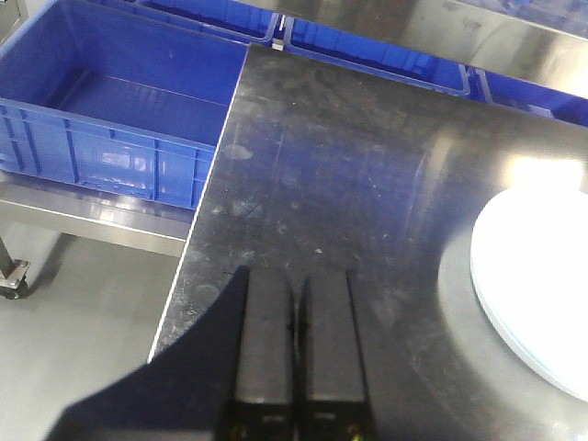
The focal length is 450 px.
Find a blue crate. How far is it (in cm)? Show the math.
Position in the image: (313, 40)
Opposite edges: (285, 32), (469, 83)
Apparent size = sqrt((469 - 285)^2 + (83 - 32)^2) = 191 px
Real size ≈ 41.9 cm
Depth = focal length * real size / apparent size = 450 * 41.9 / 191 = 98.7 cm
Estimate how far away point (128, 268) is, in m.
1.18
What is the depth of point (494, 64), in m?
0.46
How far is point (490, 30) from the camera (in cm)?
43.8
